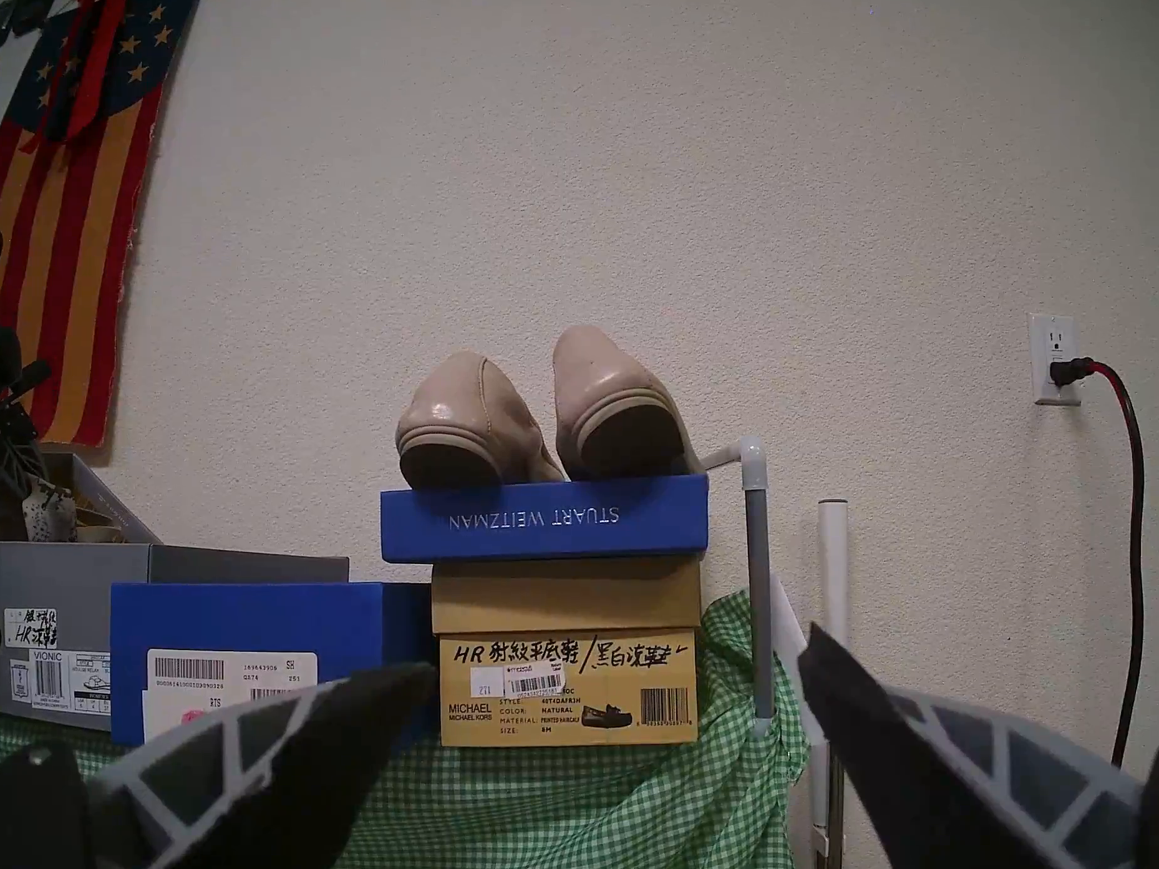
What's the overall length of the blue box at x=617, y=514?
A) 6.8 cm
B) 16.6 cm
C) 10.6 cm
D) 25.8 cm

B)

the blue box at x=617, y=514 how wide
A) 3.7 cm
B) 1.8 cm

A)

Estimate the camera's range to the blue box at x=617, y=514.
A) 14.1 cm
B) 6.8 cm
C) 29.2 cm

C)

